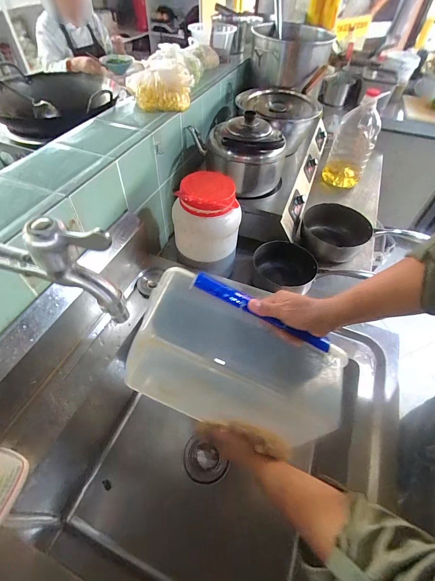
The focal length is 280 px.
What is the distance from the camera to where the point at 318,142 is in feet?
3.905

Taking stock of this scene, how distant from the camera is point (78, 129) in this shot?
0.658 meters

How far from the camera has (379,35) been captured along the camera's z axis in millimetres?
1862

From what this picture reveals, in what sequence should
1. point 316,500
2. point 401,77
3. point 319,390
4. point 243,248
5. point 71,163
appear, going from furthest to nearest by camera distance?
1. point 401,77
2. point 243,248
3. point 71,163
4. point 319,390
5. point 316,500

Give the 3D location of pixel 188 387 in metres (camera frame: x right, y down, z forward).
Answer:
(-0.054, 0.184, 0.534)

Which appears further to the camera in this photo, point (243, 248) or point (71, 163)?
point (243, 248)

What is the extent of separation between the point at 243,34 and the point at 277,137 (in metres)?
0.572

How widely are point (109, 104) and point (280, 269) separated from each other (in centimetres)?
67.0

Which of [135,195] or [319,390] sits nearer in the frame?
[319,390]

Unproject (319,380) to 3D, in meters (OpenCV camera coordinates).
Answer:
(0.195, 0.172, 0.540)

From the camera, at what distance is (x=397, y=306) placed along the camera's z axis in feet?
1.383

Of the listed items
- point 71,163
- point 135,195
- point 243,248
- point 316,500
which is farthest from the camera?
point 243,248

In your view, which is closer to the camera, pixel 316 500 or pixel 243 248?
pixel 316 500

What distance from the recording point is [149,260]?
0.752 metres

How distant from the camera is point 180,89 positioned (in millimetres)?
731

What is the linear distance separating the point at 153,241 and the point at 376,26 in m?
2.190

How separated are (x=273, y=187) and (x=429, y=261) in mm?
558

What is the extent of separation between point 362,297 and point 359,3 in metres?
2.316

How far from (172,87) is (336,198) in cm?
74.1

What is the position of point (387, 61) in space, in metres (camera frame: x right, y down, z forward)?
(0.820, -1.103, 1.365)

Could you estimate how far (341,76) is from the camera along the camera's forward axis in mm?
1410

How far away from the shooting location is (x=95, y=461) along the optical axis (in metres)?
0.664

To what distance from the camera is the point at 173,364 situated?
0.539m
